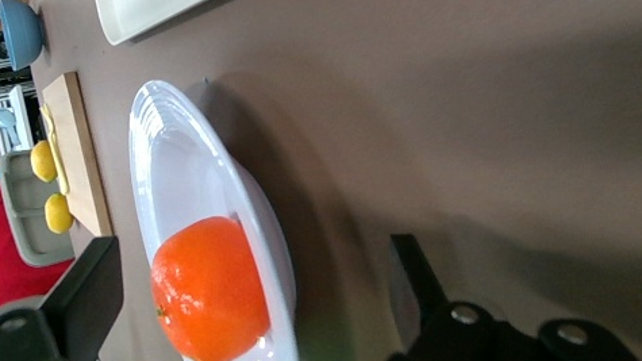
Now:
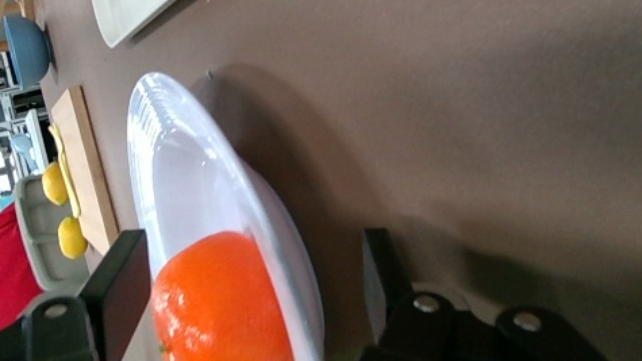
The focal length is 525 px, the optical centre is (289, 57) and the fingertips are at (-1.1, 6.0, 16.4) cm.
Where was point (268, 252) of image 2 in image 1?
[252, 235]
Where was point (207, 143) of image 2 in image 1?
[202, 143]
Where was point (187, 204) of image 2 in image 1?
[181, 191]
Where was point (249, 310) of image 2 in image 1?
[234, 282]
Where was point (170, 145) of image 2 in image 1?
[169, 141]
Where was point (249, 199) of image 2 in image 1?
[238, 191]
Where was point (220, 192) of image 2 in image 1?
[212, 183]
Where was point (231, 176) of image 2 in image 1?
[223, 172]
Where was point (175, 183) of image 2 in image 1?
[171, 172]
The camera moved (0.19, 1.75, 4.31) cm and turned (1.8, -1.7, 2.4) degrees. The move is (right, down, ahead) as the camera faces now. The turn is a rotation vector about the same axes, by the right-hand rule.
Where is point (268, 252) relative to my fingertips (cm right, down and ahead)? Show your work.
In image 1: (252, 235)
Lens distortion: small
With the camera's turn undone = (252, 235) rotated by (-1.8, 1.7, -2.4) degrees = (275, 254)
Shift in x = 275 − 268 = 7 px, too small to triangulate
Depth by eye ≈ 17.4 cm
Right of the camera = (x − centre x) × depth ÷ focal length = (268 − 289) × 17.4 ÷ 525 = -0.7 cm
Down from the camera = (y − centre y) × depth ÷ focal length = (252 − 57) × 17.4 ÷ 525 = 6.5 cm
From the fingertips = (right, down, depth) − fingertips = (-0.7, 6.5, 17.4) − (-1.1, 6.0, 16.4) = (0.4, 0.5, 1.0) cm
Between the fingers? maybe
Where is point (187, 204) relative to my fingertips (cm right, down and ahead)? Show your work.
In image 1: (181, 191)
Lens distortion: small, but there's too little parallax to triangulate reliably
Depth by eye ≈ 31.3 cm
Right of the camera = (x − centre x) × depth ÷ focal length = (187 − 289) × 31.3 ÷ 525 = -6.1 cm
Down from the camera = (y − centre y) × depth ÷ focal length = (204 − 57) × 31.3 ÷ 525 = 8.8 cm
From the fingertips = (right, down, depth) − fingertips = (-6.1, 8.8, 31.3) − (-1.1, 6.0, 16.4) = (-5.0, 2.8, 14.9) cm
Between the fingers? no
